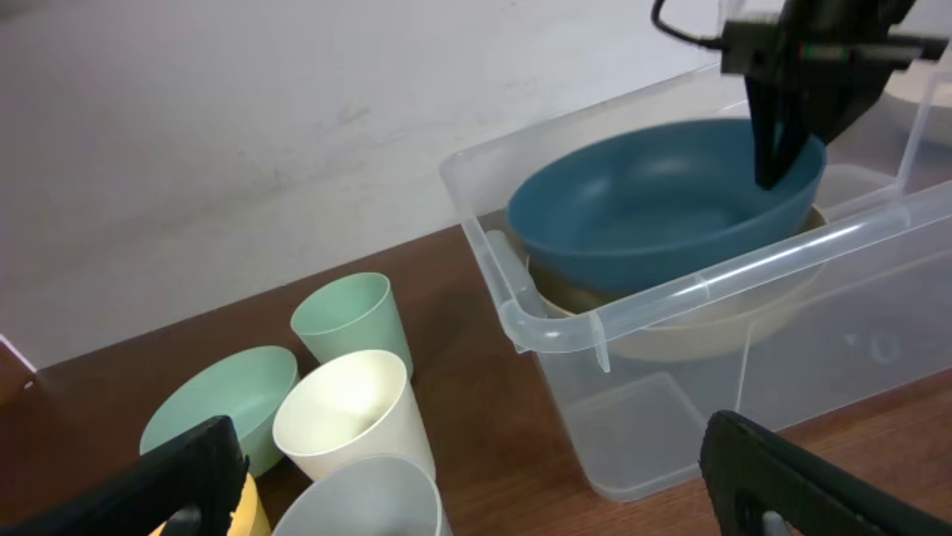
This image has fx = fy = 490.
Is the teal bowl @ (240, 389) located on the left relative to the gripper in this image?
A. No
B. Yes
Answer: B. Yes
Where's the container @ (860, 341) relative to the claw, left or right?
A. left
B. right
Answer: B. right
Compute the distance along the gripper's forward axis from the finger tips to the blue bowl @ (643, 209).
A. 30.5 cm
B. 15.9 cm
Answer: A. 30.5 cm
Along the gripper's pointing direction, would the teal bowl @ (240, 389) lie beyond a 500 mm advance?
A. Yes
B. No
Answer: B. No
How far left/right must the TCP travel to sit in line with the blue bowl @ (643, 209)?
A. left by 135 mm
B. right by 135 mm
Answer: B. right by 135 mm
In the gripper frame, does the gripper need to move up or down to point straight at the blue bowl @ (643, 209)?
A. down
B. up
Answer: A. down
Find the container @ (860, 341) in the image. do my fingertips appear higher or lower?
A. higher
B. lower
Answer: B. lower
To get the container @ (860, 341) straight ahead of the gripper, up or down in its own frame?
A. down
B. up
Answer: A. down
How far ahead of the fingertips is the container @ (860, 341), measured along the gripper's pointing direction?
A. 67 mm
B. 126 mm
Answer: B. 126 mm
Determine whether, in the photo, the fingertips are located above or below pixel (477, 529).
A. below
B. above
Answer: B. above
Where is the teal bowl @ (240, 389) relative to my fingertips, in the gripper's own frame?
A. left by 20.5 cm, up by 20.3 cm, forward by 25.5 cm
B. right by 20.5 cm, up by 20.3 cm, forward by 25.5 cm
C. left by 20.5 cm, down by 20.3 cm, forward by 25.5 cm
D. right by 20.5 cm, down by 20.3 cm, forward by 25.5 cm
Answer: C. left by 20.5 cm, down by 20.3 cm, forward by 25.5 cm
